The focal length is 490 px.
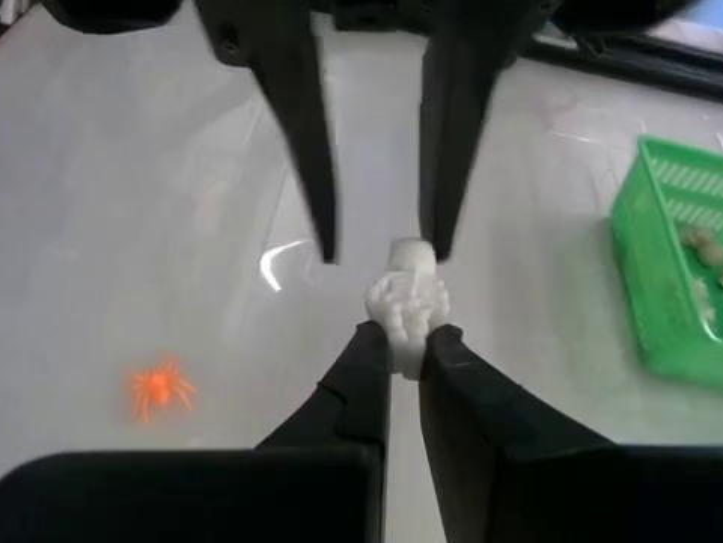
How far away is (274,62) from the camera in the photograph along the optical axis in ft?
0.373

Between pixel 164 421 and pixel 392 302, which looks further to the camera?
pixel 164 421

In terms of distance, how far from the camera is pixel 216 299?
0.248m

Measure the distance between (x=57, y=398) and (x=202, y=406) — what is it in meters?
0.059

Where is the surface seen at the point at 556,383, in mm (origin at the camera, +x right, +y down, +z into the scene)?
(102, 59, 255)

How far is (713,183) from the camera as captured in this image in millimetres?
316

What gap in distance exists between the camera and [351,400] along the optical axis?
0.232ft

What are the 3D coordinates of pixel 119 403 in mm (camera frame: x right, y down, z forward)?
(-103, 56, 210)

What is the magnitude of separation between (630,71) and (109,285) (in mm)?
481

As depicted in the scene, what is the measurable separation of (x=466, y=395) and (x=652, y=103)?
492 millimetres

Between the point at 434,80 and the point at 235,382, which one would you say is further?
the point at 235,382

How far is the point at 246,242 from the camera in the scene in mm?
273

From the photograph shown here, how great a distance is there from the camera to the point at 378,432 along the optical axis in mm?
63

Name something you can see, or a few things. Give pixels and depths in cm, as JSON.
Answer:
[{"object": "small white bony trinket", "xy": [407, 299], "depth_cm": 10.7}]

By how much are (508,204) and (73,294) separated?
26.2cm

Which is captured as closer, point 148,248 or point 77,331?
point 77,331

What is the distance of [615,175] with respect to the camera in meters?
0.372

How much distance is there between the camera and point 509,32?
0.116 m
